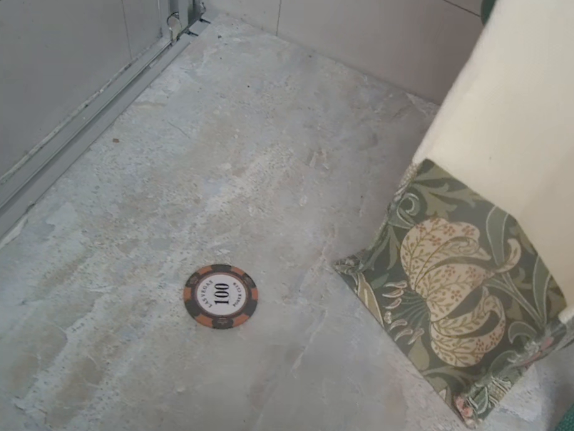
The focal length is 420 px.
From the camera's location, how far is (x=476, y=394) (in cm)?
19.7

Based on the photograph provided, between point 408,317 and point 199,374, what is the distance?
113mm

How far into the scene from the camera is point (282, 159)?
1.085 feet

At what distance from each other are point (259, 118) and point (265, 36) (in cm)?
12.2

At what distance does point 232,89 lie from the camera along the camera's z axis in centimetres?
38.1

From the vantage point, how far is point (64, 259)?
245 millimetres

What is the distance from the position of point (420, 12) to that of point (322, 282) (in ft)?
0.985

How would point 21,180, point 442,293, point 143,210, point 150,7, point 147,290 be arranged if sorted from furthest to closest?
point 150,7 → point 21,180 → point 143,210 → point 147,290 → point 442,293

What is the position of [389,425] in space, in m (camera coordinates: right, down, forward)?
(0.052, 0.101, 0.196)

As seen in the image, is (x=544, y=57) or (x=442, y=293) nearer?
(x=544, y=57)

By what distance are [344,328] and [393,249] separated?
0.051 metres

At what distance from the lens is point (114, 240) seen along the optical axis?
0.844 ft

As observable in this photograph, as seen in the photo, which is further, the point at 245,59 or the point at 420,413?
the point at 245,59

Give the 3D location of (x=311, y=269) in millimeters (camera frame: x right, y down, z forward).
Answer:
(16, 32, 261)

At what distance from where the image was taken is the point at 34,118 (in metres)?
0.361

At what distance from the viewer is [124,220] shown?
269 mm

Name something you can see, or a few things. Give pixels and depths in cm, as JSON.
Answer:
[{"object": "poker chip", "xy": [220, 295], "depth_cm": 23.7}]

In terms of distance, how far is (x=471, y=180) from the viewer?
191 mm
